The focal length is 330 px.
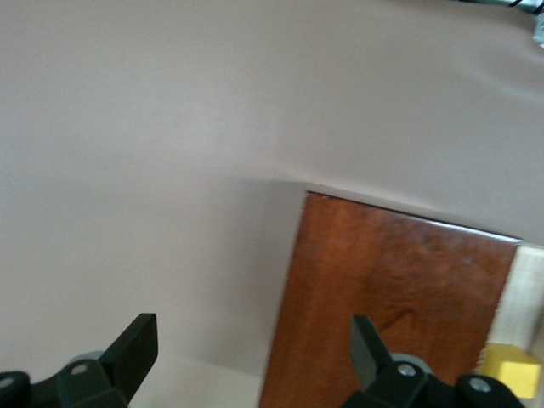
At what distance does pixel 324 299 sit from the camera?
16.45 inches

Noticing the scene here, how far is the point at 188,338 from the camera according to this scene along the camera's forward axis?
26.82 inches

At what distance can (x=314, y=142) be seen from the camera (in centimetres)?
60.5

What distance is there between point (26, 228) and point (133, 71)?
1.324ft

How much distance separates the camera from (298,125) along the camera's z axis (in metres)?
0.606

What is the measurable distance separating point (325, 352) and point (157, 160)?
46.3 cm

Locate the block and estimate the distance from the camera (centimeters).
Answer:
[509, 371], 51.4 centimeters

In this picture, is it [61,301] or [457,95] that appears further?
[61,301]

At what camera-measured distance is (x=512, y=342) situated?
60.5cm

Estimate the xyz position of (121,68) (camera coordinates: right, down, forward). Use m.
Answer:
(-0.297, -0.270, 0.633)

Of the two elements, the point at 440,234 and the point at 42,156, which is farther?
the point at 42,156

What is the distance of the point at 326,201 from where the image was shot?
1.326 feet

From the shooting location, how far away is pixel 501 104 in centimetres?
56.1

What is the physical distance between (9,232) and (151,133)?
0.390 metres

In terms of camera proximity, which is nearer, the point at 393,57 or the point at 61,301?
the point at 393,57

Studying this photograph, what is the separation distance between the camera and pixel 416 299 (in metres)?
0.404

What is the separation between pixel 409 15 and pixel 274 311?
1.941 ft

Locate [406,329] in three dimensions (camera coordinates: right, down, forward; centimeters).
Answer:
(16.5, 15.2, 41.0)
